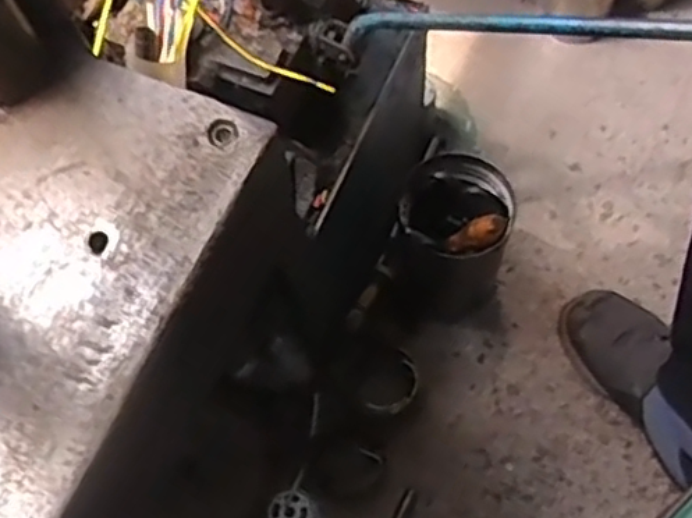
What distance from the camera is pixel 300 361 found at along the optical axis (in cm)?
82.5

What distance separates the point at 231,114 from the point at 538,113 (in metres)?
0.61

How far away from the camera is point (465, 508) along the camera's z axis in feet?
2.72

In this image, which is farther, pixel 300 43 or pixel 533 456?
pixel 533 456

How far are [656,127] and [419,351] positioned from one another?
1.421ft

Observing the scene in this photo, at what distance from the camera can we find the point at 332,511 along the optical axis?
83.2 cm

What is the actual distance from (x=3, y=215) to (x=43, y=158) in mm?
44

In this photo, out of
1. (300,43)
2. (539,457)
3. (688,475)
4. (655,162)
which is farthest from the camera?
(655,162)

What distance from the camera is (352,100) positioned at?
2.467 feet

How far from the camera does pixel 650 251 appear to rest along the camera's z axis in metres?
0.94

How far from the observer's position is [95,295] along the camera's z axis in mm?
476

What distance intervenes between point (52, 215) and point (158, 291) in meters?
0.09

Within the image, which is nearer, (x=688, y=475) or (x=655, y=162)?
(x=688, y=475)

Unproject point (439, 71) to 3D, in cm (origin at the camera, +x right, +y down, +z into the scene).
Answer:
(12.3, -24.6, 105.2)

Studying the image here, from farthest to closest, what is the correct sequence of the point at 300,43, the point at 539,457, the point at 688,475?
the point at 539,457
the point at 688,475
the point at 300,43

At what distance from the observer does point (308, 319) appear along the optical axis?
0.83m

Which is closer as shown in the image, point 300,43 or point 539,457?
point 300,43

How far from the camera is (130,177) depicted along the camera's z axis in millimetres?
510

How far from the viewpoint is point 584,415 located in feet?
2.83

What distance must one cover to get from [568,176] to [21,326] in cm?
71.4

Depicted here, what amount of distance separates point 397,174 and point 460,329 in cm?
19.6

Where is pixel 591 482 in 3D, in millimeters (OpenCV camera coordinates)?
(263, 240, 831)

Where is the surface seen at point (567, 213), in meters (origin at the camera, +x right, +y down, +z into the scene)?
(0.273, -0.056, 0.968)
